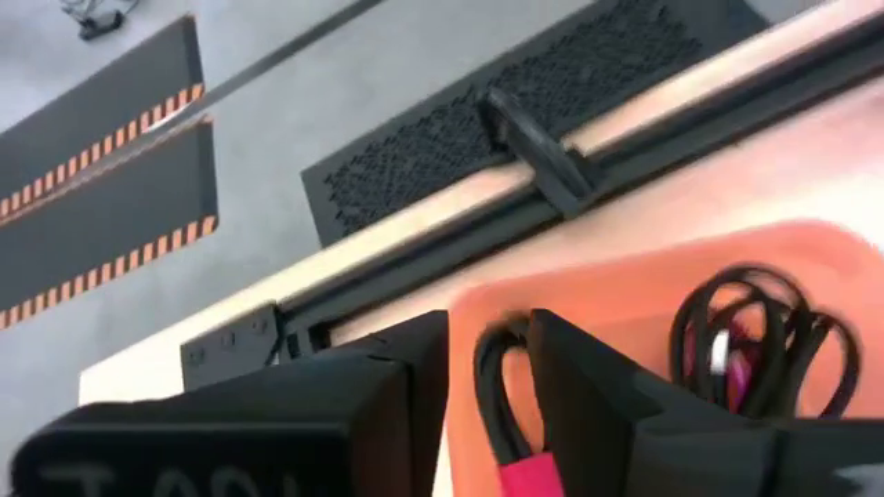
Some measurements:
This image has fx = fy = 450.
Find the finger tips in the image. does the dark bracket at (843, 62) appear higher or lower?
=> Higher.
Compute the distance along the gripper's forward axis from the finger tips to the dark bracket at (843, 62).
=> Approx. 0.109 metres.
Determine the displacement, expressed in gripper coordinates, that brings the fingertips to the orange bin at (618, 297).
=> 0.064 metres to the right, 0.029 metres down, 0.080 metres forward.
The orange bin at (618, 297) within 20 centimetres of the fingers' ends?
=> yes
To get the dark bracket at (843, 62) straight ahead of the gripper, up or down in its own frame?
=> Up.
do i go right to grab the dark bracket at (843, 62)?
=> yes
